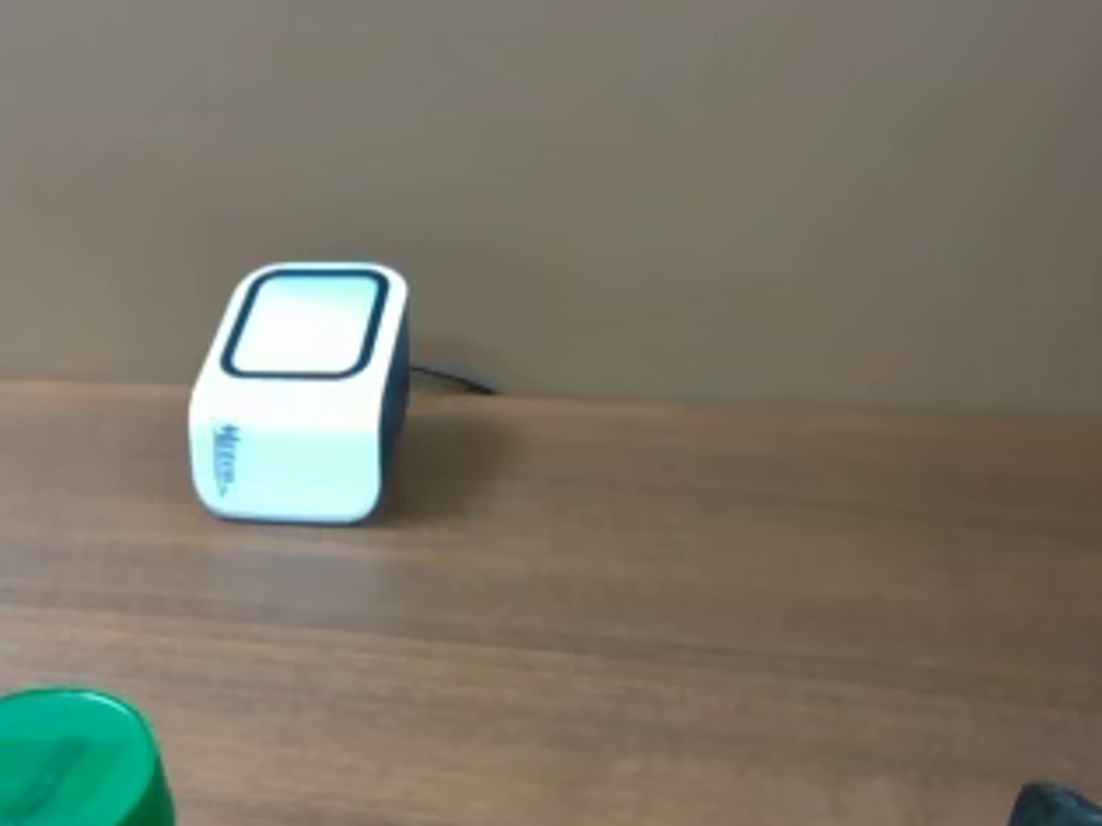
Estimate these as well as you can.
> Cropping in from just one edge, from which edge, top or bottom, would the white barcode scanner survive longer than the green lid?
bottom
> Suppose the robot wants the green lid to leave its view as fast as possible. Should it rotate the camera left or right?
right
> If this photo were mirrored horizontally, which would appear on the left, the white barcode scanner or the green lid?
the white barcode scanner
> Compared with the right side of the image, does the left side show more or less of the white barcode scanner?
more
> Ranked by vertical place in the image, with rank 1 nearest the top edge, which of the white barcode scanner or the green lid has the lower-numbered rank?
the white barcode scanner
